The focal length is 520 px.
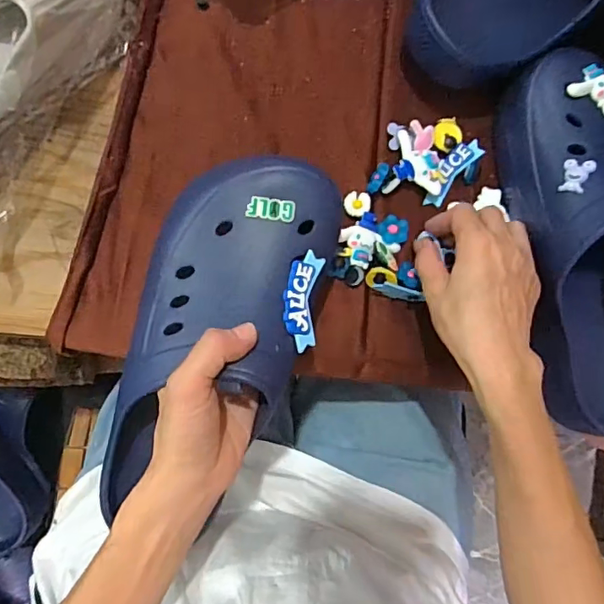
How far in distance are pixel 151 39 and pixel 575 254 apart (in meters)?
0.358

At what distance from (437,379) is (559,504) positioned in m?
0.122

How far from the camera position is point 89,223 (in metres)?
0.390

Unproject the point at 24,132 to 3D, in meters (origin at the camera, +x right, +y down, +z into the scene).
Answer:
(-0.203, -0.124, 0.384)

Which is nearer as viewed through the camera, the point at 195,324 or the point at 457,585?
the point at 195,324

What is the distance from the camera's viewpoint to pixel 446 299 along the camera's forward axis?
35.3cm

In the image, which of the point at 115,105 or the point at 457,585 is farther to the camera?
the point at 457,585

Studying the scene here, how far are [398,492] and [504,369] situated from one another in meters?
0.221

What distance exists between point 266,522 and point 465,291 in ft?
0.853

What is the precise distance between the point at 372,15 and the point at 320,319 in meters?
0.264

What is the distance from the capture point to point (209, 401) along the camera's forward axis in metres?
0.292

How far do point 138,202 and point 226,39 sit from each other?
0.155 meters

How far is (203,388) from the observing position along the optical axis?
0.287 m

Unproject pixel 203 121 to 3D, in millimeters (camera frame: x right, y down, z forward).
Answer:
(-78, -143, 416)

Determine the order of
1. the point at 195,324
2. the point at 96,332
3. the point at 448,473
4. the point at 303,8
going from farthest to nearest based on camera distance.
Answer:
the point at 448,473
the point at 303,8
the point at 96,332
the point at 195,324

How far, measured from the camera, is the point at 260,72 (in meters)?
0.428

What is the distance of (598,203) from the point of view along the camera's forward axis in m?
0.356

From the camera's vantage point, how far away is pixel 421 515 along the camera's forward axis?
1.613ft

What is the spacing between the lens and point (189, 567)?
39.9cm

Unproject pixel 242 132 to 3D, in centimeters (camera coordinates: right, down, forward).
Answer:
(-4.8, -13.6, 42.0)

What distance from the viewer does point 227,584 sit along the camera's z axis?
386mm

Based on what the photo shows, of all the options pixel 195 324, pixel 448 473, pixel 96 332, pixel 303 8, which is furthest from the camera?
pixel 448 473

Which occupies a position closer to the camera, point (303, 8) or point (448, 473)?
point (303, 8)
